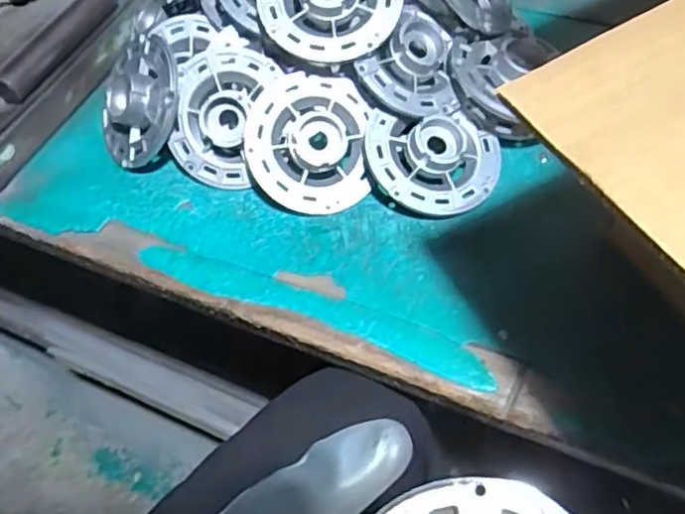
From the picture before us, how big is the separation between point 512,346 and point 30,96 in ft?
1.50

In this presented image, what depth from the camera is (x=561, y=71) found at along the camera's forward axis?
11.51 inches

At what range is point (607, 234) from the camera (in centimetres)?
47.9

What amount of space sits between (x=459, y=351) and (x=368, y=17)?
266mm

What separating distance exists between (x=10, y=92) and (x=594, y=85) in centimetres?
49.0

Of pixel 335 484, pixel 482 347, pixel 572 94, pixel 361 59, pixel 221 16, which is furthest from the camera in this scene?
pixel 221 16

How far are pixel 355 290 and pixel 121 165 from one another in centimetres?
24.3

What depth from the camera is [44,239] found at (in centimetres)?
55.1

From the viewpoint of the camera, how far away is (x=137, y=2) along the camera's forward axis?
65.6 centimetres

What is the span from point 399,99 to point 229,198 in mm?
160

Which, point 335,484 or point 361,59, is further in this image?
point 361,59

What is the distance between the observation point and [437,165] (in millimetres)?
514

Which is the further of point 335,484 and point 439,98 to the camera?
point 439,98

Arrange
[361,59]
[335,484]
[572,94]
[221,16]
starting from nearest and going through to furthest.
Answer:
[335,484] < [572,94] < [361,59] < [221,16]

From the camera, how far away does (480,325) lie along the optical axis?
0.46m

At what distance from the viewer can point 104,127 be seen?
59.3cm

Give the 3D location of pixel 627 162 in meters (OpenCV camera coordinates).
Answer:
(0.112, -0.037, 0.260)

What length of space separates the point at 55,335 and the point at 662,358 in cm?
90.4

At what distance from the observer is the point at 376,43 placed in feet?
1.66

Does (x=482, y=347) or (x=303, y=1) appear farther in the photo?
(x=303, y=1)

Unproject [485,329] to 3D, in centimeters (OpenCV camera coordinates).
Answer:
(9.9, 5.0, 45.6)

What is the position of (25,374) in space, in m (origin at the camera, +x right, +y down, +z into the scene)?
(-0.611, 0.227, 1.271)

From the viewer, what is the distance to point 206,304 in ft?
1.64
